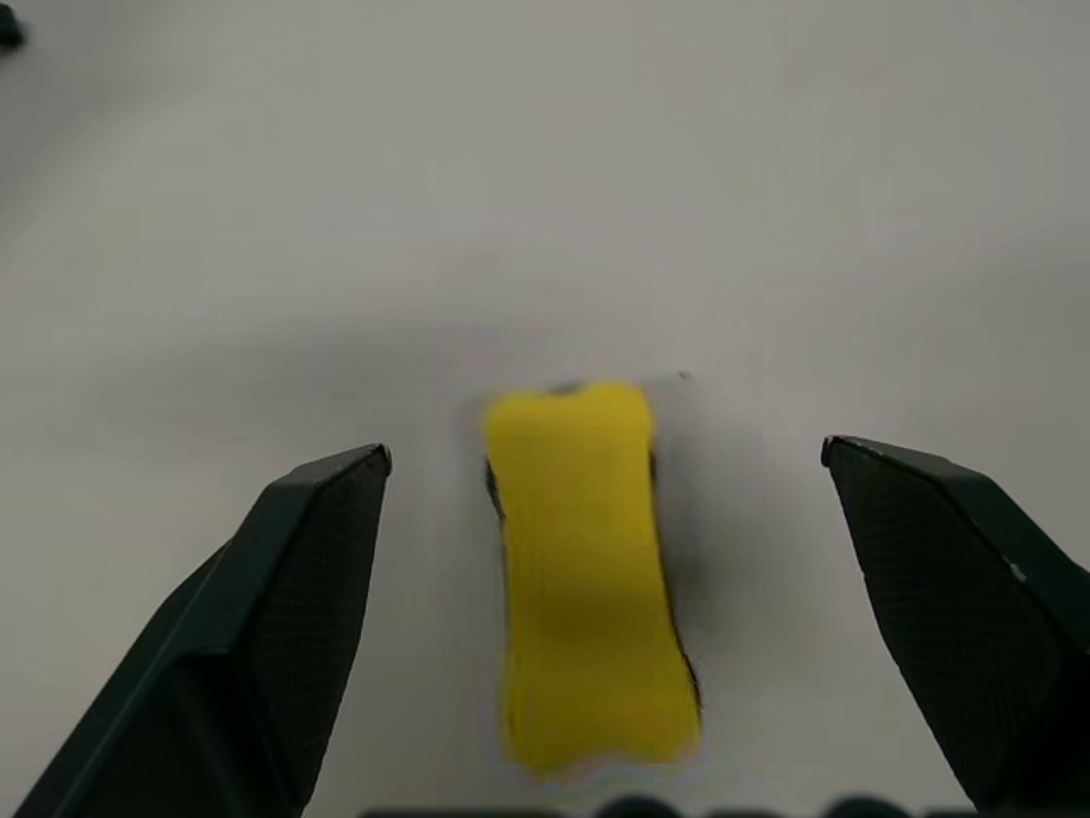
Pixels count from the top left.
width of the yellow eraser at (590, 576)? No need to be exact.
1 inch
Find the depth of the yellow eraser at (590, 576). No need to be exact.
5 inches
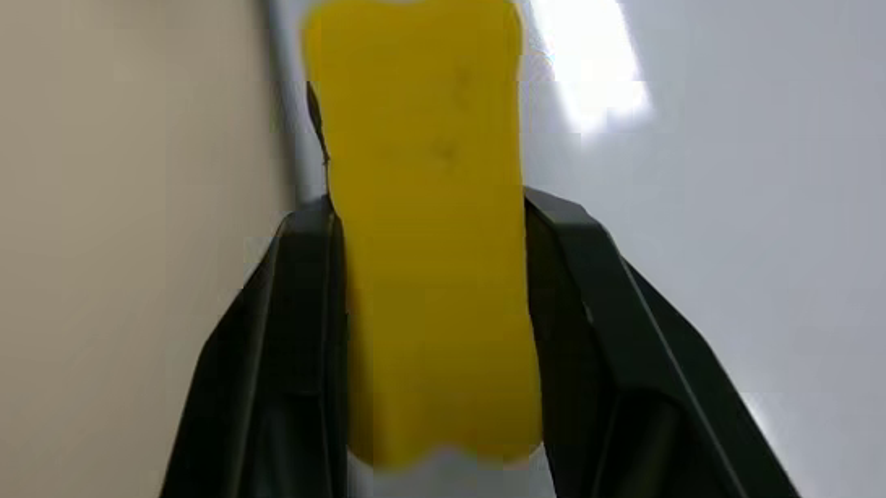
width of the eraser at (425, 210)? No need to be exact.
1 inch
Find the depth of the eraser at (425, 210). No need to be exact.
3 inches
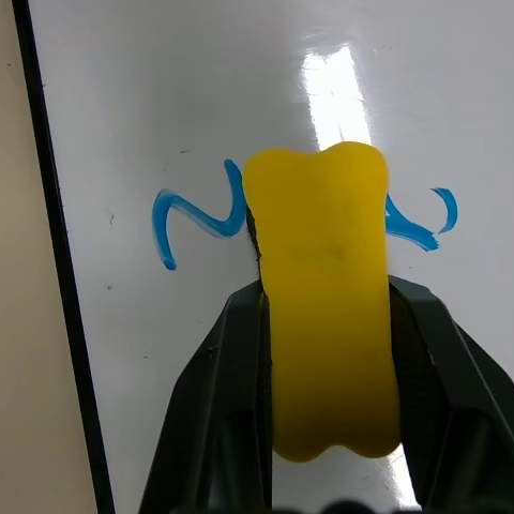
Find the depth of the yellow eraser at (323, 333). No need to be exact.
3 inches
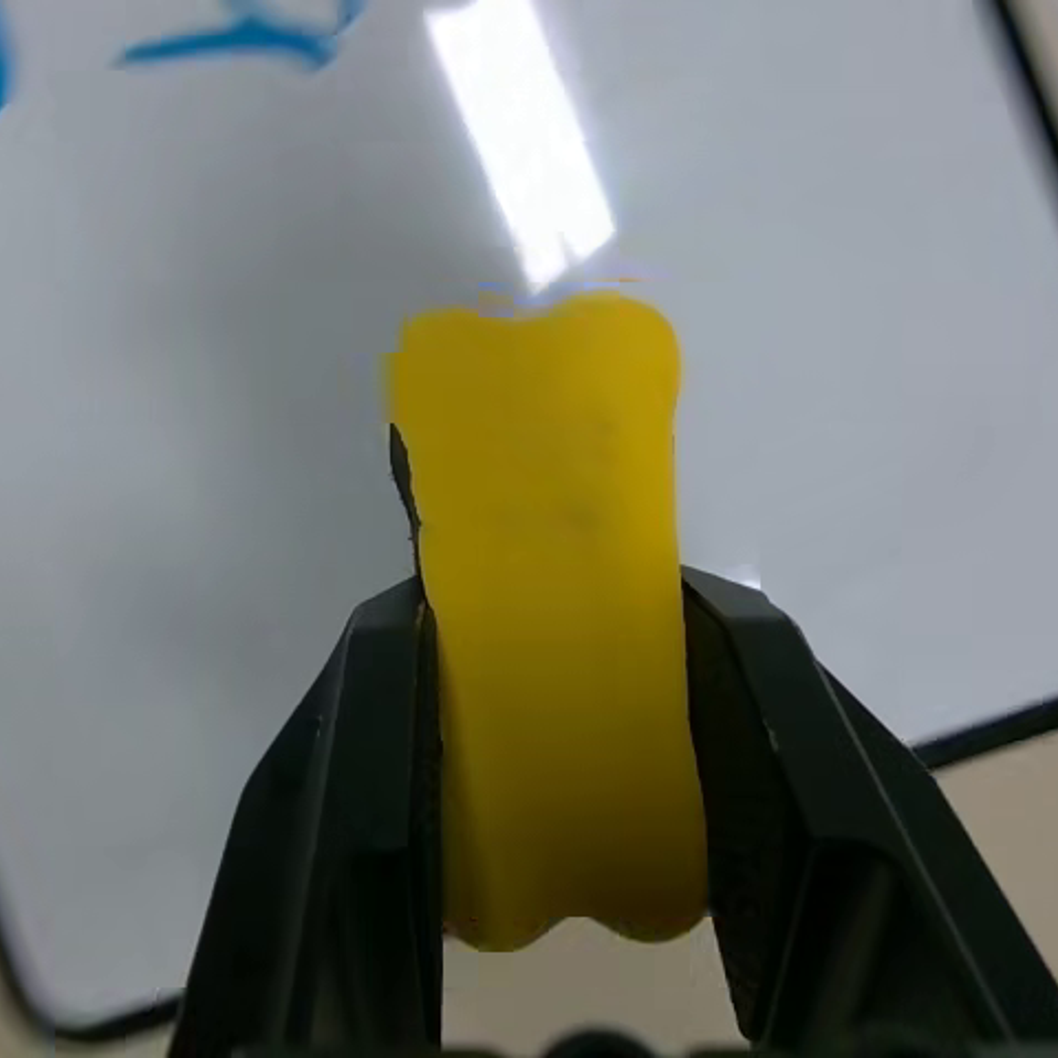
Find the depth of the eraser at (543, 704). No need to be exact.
3 inches
